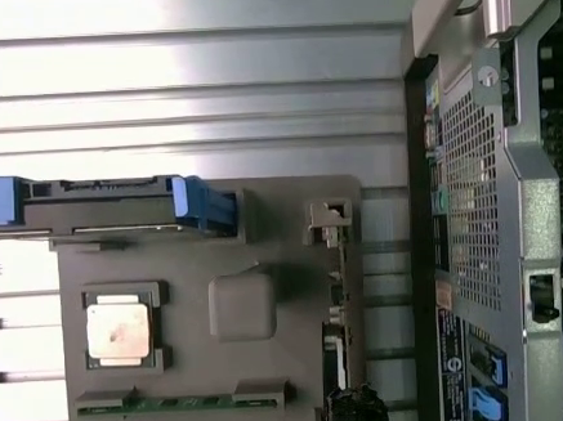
<question>Estimate how far from the lens the plain grey block @ (242, 299) is. (Unit: mm) Answer in JSON.</question>
<answer>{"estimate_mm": 227}</answer>
<question>Planning a pinch grasp on the plain grey block @ (242, 299): how wide is it? (Unit: mm) Answer in JSON.</question>
<answer>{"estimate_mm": 29}</answer>
